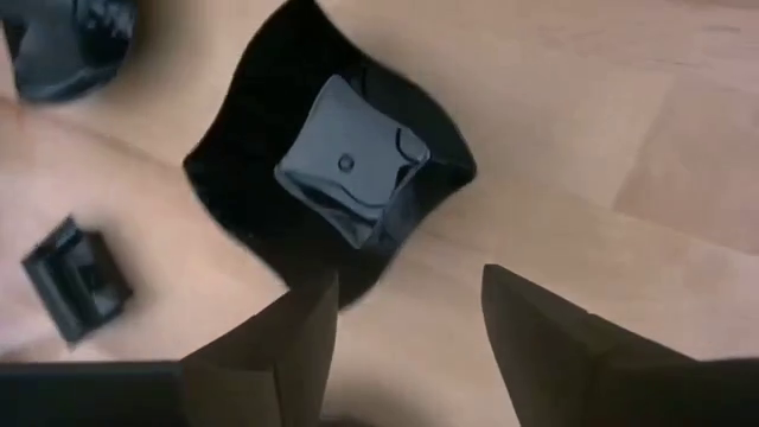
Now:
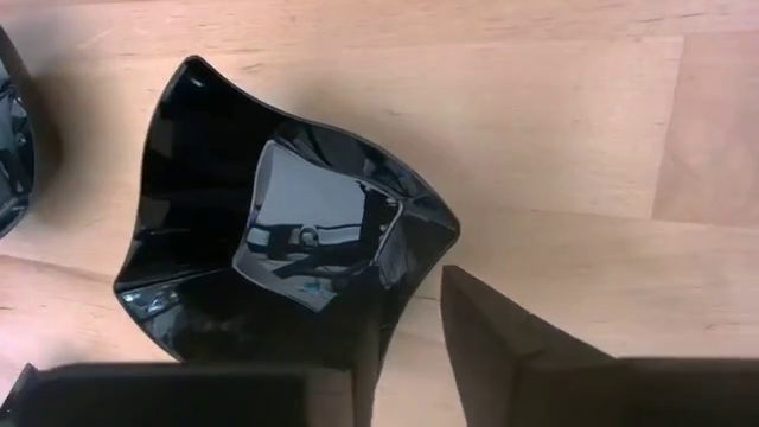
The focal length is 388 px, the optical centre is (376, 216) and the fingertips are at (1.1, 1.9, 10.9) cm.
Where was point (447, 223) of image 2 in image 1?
[465, 164]
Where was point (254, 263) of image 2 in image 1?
[291, 177]
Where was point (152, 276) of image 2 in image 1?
[211, 162]
